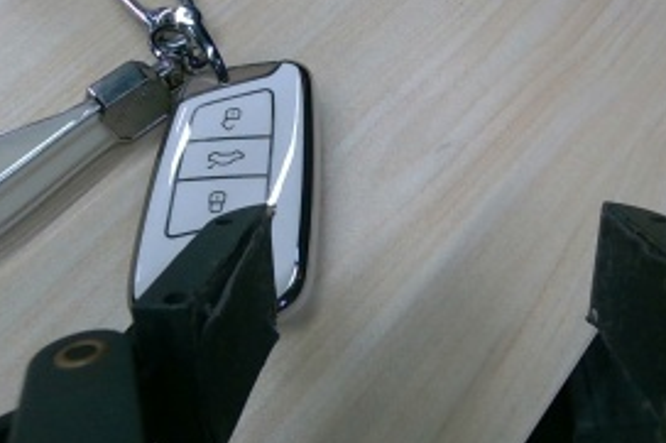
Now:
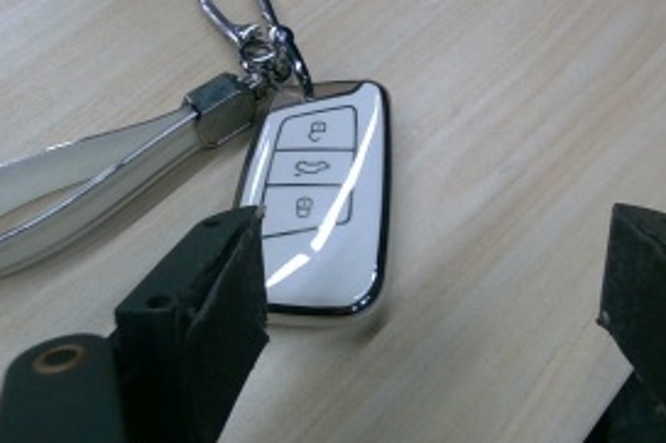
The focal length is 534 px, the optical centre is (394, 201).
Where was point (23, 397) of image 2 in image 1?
on the gripper
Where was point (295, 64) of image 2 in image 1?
[206, 48]
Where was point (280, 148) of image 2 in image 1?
[192, 138]
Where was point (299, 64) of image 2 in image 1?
[211, 48]
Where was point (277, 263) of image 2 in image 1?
hidden
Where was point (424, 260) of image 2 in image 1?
[357, 250]
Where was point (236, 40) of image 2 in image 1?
[149, 25]
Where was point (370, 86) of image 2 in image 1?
[290, 67]
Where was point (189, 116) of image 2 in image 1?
[92, 109]
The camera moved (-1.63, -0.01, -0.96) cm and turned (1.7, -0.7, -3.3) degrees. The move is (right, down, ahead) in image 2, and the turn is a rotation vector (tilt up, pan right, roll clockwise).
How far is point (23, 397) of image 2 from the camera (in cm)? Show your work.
Match in image 1: it moves with the camera, so can't triangulate
Depth ~ 5.7 cm
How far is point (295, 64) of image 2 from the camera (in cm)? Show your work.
Match in image 1: (206, 48)
Lens distortion: small
Corrected for the turn = (206, 48) rotated by (-1.7, 0.7, 3.3) degrees = (223, 55)
Disparity in x = 223 - 295 = -72 px
Pixels from centre = 223 - 394 = -171 px
Depth = (focal length * move right - pixels from centre * move ahead) / disparity = (534 * (-1.63) - (-171) * (-0.96)) / (-72) = (-870.42 - 164.16) / (-72) = -1034.58 / (-72) = 14.4 cm
